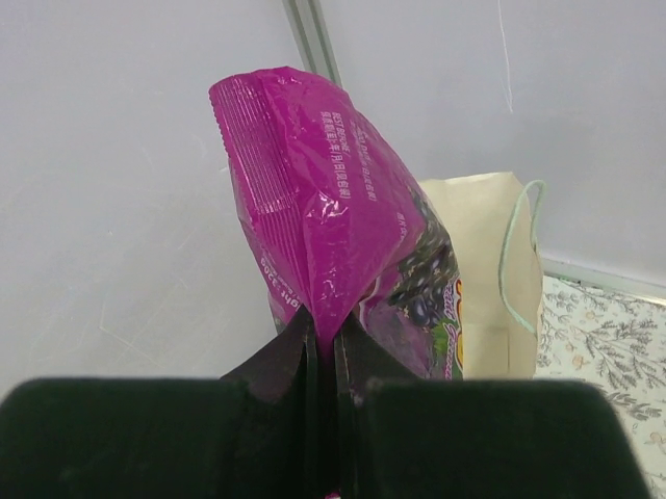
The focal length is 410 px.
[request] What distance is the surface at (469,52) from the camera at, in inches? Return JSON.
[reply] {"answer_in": 16.4}
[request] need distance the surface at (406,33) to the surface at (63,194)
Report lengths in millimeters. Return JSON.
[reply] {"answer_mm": 371}
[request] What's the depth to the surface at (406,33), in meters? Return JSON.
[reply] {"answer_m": 0.437}
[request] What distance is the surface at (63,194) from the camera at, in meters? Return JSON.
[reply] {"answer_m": 0.318}
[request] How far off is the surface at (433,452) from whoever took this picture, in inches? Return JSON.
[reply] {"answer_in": 1.2}
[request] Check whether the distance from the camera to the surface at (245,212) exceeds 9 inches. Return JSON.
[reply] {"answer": false}
